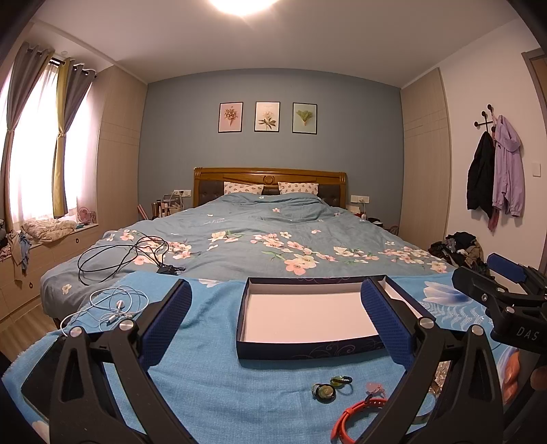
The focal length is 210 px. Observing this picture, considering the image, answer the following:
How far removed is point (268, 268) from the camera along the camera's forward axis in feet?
2.052

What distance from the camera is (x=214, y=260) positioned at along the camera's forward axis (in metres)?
0.653

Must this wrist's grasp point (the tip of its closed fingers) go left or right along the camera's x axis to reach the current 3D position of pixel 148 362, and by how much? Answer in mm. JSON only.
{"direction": "left", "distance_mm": 49}

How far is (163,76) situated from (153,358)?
3242 millimetres

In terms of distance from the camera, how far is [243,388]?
0.171 metres

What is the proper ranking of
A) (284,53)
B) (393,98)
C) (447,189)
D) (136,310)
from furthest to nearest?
(393,98) → (284,53) → (447,189) → (136,310)

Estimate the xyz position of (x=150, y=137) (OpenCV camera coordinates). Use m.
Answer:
(-1.701, -1.124, 2.341)

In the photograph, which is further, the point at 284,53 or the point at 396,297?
the point at 284,53

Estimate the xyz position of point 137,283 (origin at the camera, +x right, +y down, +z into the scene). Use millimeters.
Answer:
(-289, 133, 358)

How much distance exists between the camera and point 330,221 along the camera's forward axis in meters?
1.580

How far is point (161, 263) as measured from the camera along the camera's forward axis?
2.323 ft

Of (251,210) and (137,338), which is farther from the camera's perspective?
(251,210)

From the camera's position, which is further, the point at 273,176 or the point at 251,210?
the point at 273,176

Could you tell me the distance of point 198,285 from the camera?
394mm

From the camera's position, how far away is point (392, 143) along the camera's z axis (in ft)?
7.627

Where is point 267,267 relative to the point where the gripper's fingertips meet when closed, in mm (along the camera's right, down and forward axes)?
(-25, 109, 498)

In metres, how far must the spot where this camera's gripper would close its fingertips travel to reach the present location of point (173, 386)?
0.183

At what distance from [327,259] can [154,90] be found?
3135 mm

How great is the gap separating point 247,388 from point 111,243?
94.6 cm

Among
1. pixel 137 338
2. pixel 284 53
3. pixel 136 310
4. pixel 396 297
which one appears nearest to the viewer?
pixel 137 338

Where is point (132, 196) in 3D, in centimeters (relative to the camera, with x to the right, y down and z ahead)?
(-193.1, -32.5, 234.6)

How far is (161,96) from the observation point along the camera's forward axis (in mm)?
2232

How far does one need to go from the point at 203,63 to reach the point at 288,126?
1.379m

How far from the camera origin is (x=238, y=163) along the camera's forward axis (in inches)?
94.63

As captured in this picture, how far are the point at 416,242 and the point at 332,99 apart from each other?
202.9cm

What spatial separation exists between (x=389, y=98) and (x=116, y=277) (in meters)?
3.263

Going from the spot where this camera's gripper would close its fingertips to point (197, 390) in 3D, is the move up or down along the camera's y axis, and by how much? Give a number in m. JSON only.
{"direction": "down", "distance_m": 0.145}
